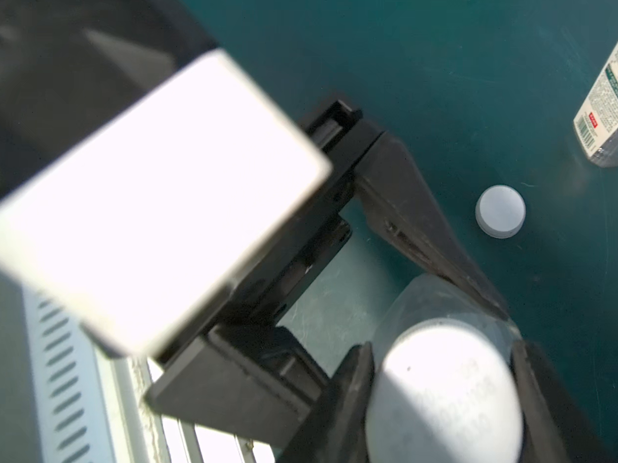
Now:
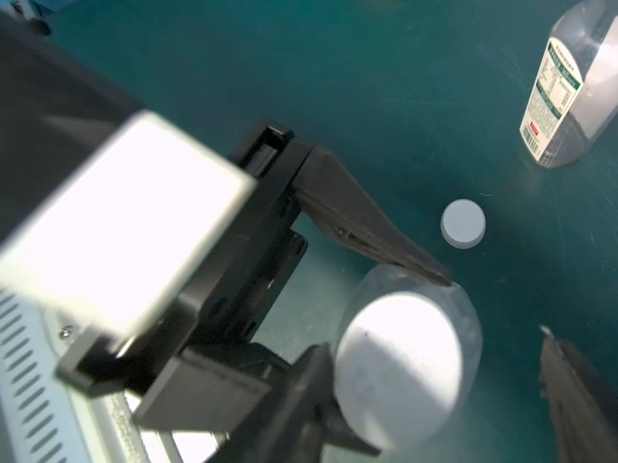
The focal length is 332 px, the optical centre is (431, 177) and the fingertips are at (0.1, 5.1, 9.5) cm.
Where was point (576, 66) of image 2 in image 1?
out of view
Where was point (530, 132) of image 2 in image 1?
[586, 124]
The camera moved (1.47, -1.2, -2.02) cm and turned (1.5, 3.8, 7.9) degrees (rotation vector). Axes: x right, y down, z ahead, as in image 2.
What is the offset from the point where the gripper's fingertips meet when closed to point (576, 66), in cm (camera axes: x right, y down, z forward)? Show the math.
In image 1: out of view, so can't triangulate
Depth by eye ≈ 22.3 cm
Right of the camera ≈ 9.7 cm
Down from the camera ≈ -6.9 cm
From the fingertips = (right, down, depth) − fingertips = (9.7, -6.9, 22.3) − (0.1, 5.1, 9.5) = (9.6, -12.0, 12.8) cm
Between the fingers? no
